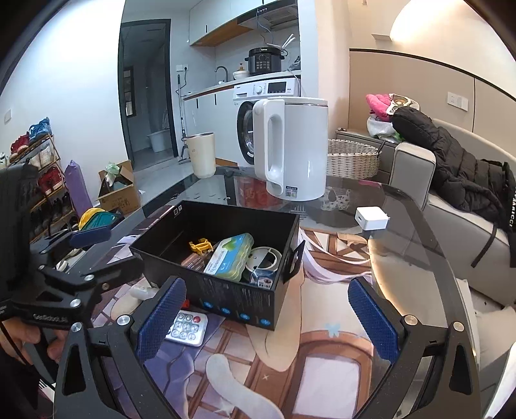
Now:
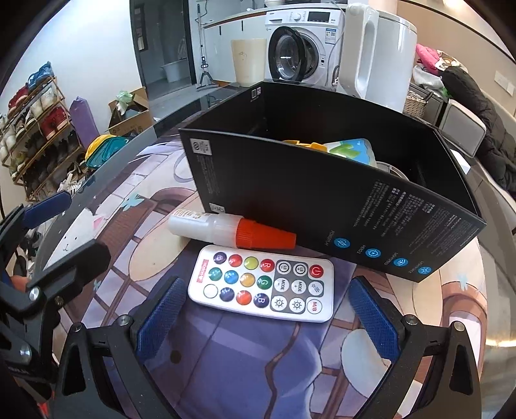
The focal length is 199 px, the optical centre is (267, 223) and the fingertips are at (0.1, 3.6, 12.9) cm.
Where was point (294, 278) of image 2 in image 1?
[184, 322]
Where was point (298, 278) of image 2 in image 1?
[187, 322]
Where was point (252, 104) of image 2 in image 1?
[175, 219]
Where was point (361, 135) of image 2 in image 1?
[247, 230]
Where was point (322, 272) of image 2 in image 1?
[200, 320]
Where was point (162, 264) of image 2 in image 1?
[127, 312]
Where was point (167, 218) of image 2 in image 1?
[131, 288]
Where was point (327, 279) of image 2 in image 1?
[202, 324]
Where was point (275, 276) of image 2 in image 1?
[175, 320]
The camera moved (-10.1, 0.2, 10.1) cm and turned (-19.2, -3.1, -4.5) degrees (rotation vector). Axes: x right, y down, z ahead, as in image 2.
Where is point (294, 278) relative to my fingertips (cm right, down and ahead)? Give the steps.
In image 1: (184, 322)
Lens distortion: too large to triangulate
Depth ~ 11.2 cm
Right of the camera = (x - centre x) * depth / focal length = (294 - 267) * 11.2 / 199 = 1.5 cm
Down from the camera = (y - centre y) * depth / focal length = (278 - 223) * 11.2 / 199 = 3.1 cm
From the fingertips = (right, down, depth) - fingertips = (1.5, 3.1, 11.2) - (0.1, 3.6, 12.9) = (1.4, -0.5, -1.7) cm
Is that point where the fingertips would close? yes
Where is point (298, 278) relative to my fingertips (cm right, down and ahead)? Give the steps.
In image 1: (187, 322)
Lens distortion: too large to triangulate
Depth ~ 11.2 cm
Right of the camera = (x - centre x) * depth / focal length = (298 - 267) * 11.2 / 199 = 1.7 cm
Down from the camera = (y - centre y) * depth / focal length = (278 - 223) * 11.2 / 199 = 3.1 cm
From the fingertips = (right, down, depth) - fingertips = (1.7, 3.1, 11.2) - (0.1, 3.6, 12.9) = (1.6, -0.5, -1.7) cm
Is that point where the fingertips would close? yes
